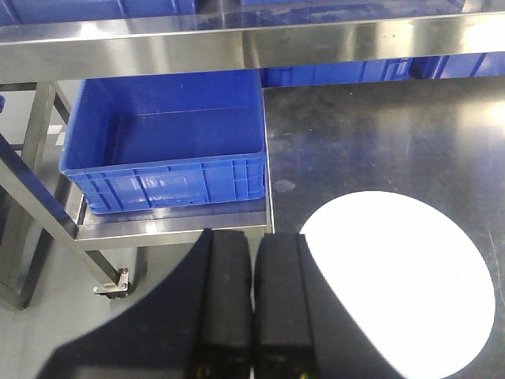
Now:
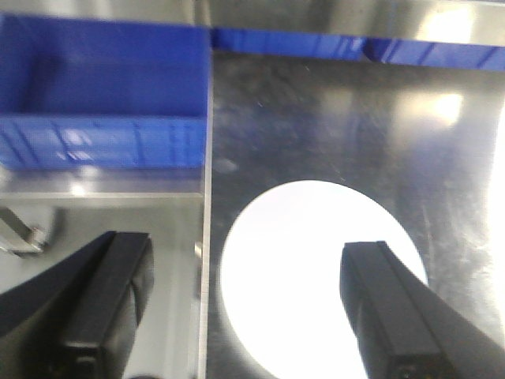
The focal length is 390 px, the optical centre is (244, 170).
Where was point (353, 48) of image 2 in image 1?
[400, 71]
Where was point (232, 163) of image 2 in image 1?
[290, 183]
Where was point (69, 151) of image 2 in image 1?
[146, 194]
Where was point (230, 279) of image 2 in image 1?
hidden
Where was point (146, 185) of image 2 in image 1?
[215, 219]
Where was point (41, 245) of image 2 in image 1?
[126, 285]
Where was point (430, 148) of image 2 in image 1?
[482, 153]
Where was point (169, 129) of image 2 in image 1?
[232, 166]
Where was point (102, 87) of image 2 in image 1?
[171, 136]
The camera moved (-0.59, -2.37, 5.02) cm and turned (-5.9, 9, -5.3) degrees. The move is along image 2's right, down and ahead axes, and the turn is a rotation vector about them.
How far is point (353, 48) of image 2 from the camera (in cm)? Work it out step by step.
Same point in image 1: (400, 71)
Lens distortion: small
With the camera's turn undone = (400, 71) rotated by (5.9, -9, 5.3) degrees = (346, 45)
Disparity in x = 346 - 353 = -7 px, too small to triangulate
Estimated depth ≈ 88.2 cm
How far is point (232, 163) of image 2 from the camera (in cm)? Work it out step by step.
Same point in image 1: (290, 183)
Lens distortion: small
With the camera's turn undone = (290, 183) rotated by (5.9, -9, 5.3) degrees = (229, 144)
Disparity in y = 144 - 163 = -19 px
Pixels from centre = 144 - 170 = -26 px
Depth = (focal length · move down - pixels from centre · move ahead) / disparity = (390 · (-2.37) - (-26) · 5.02) / (-19) = (-924.3 - (-130.52)) / (-19) = -793.78 / (-19) = 41.8 cm
